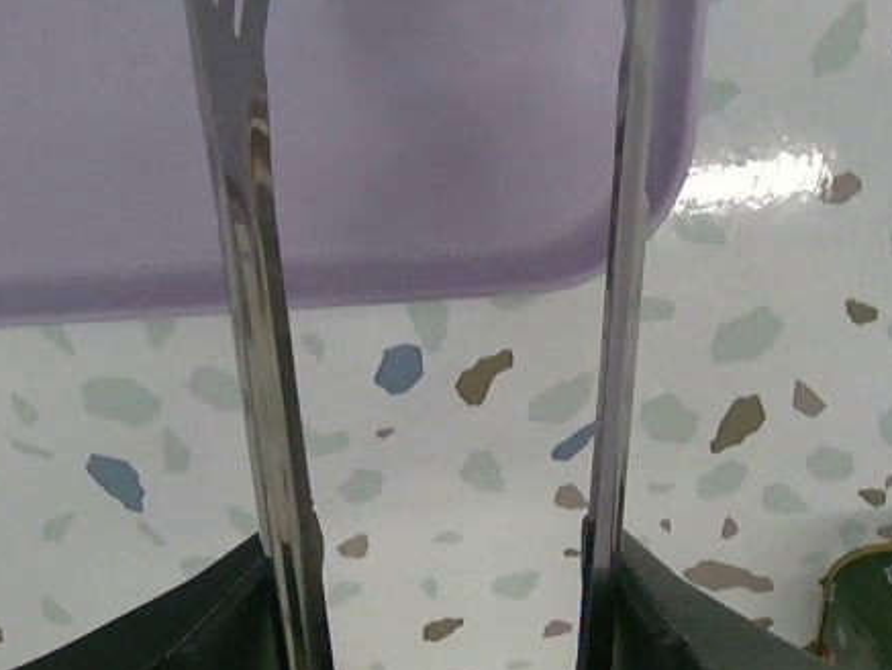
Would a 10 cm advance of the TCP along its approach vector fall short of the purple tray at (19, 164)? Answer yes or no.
No

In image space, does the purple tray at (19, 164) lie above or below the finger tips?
Above

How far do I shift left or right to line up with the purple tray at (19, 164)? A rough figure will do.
Left 10 cm

